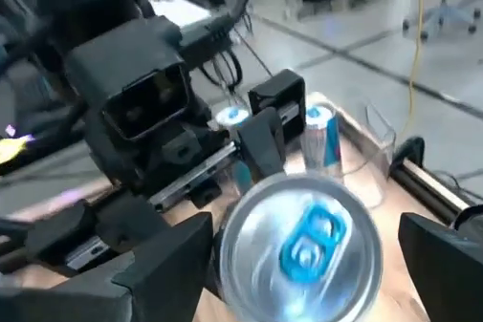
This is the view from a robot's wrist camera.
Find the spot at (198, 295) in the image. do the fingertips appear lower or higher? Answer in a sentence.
The fingertips are higher in the image.
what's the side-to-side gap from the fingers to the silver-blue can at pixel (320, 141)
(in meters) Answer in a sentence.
The lateral move that lines the hand up with the silver-blue can at pixel (320, 141) is 0.043 meters to the right.
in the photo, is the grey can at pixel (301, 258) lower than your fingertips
Yes.
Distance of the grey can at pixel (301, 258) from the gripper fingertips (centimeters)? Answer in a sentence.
Measured from the fingertips, the grey can at pixel (301, 258) is 1.5 centimeters away.
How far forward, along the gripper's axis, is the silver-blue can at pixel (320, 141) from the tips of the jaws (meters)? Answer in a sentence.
The approach-axis offset between the TCP and the silver-blue can at pixel (320, 141) is 0.281 meters.
